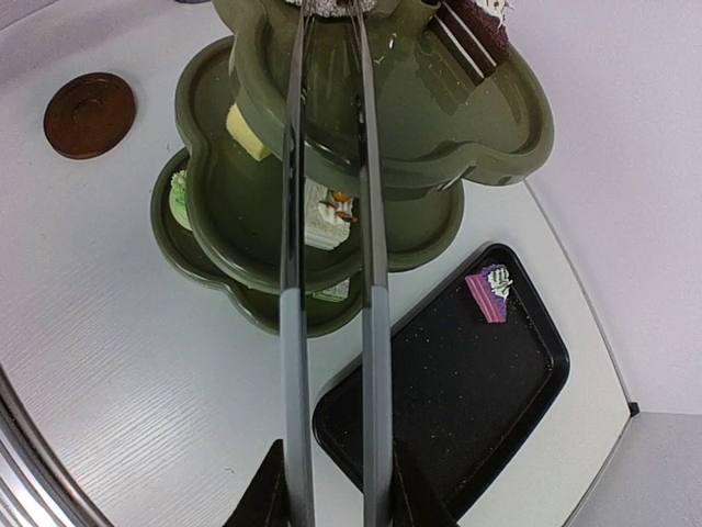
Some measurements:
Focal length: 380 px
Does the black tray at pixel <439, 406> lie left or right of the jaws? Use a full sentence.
From the hand's current position, the black tray at pixel <439, 406> is to the right.
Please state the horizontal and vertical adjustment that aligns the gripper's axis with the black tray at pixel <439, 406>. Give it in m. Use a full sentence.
In the gripper's frame, pointing the fingers straight at the black tray at pixel <439, 406> calls for a shift of 0.116 metres right and 0.246 metres down.
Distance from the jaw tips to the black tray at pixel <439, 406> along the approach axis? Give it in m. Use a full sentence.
The axial distance from the jaws to the black tray at pixel <439, 406> is 0.235 metres.
